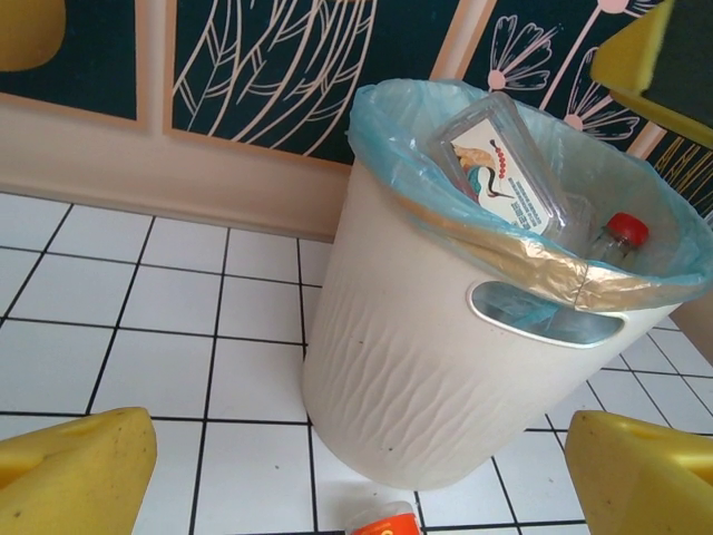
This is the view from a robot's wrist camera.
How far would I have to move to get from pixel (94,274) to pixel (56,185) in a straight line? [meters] approximately 0.190 m
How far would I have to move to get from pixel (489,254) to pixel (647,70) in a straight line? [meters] approximately 0.099 m
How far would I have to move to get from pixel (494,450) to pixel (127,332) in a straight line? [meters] approximately 0.374 m
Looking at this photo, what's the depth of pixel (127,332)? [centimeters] approximately 45.4 cm
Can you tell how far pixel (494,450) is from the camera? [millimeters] approximately 373 mm
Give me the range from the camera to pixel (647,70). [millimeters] approximately 170 mm
